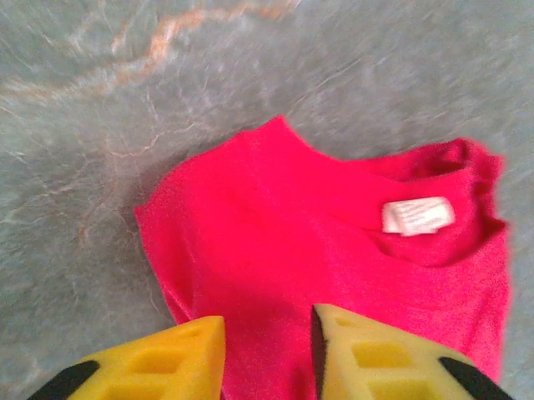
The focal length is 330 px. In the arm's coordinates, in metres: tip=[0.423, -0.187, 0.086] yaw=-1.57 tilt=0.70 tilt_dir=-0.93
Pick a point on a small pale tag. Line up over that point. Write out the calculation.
Small pale tag: at (420, 216)
Spot straight below the gripper: (207, 284)
Offset right in the image ≈ 0.112 m
Offset up in the image ≈ 0.021 m
Image right, in the arm's axes = (cos(yaw), sin(yaw)) = (cos(-1.57), sin(-1.57)) = (0.001, -1.000)
Image up, in the arm's axes = (-sin(yaw), cos(yaw)) = (1.000, 0.001)
Move = offset right · image right + offset up · image up = 0.112 · (0.001, -1.000) + 0.021 · (1.000, 0.001) = (0.021, -0.112) m
Goal = tip + move = (0.423, -0.187) + (0.021, -0.112) = (0.444, -0.299) m
Length of the move = √(0.021² + (-0.112)²) = 0.114 m
Lined up before moving (within 0.02 m)? 0.114 ≥ 0.02, so no
